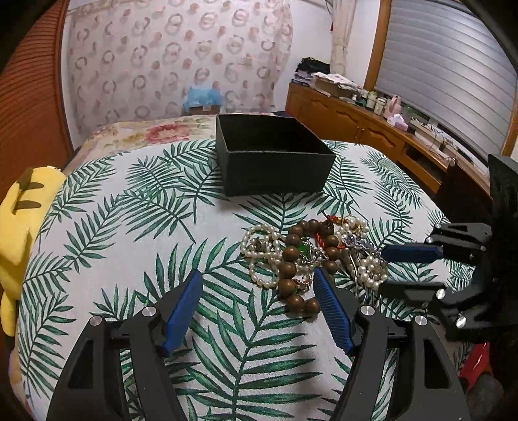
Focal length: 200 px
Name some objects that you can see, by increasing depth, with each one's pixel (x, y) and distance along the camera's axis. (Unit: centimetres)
white pearl bracelet: [273, 254]; 16.4 cm
black open box: [257, 154]; 18.8 cm
pink bottle: [394, 107]; 113.0 cm
wooden cabinet: [374, 134]; 118.8 cm
wooden cabinet: [347, 124]; 138.7 cm
blue plastic bag: [196, 97]; 163.4 cm
wooden cabinet: [320, 116]; 164.9 cm
wooden cabinet: [297, 101]; 189.1 cm

